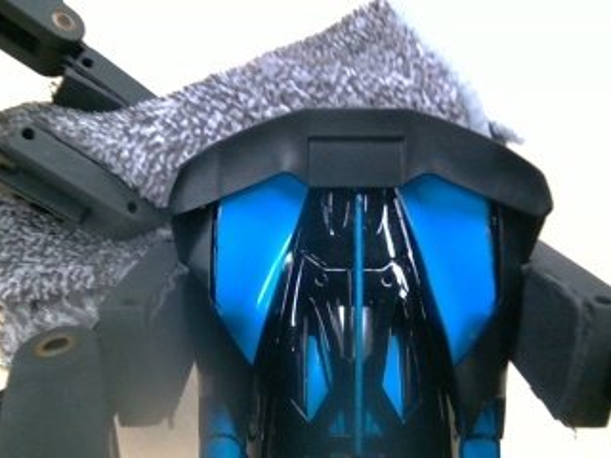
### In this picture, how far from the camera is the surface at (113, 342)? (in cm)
The camera is 6cm from the surface at (113, 342).

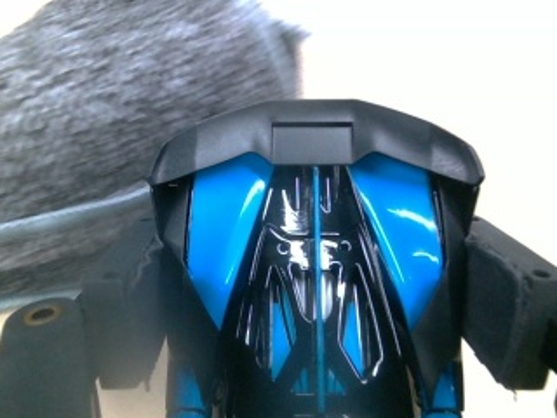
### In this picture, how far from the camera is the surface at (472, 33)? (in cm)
The camera is 23cm from the surface at (472, 33).

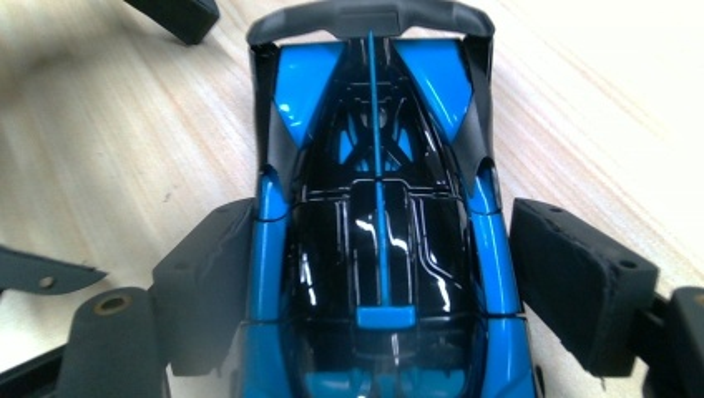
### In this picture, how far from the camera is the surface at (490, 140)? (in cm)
The camera is 9cm from the surface at (490, 140).

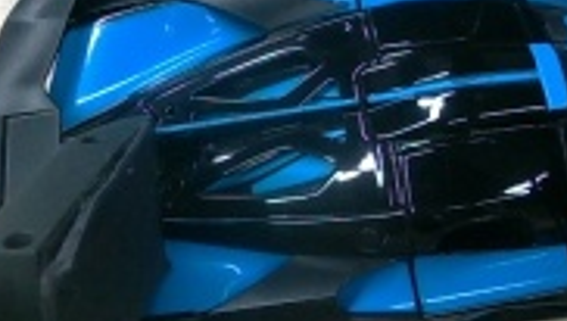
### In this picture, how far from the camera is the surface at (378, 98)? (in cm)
The camera is 10cm from the surface at (378, 98).

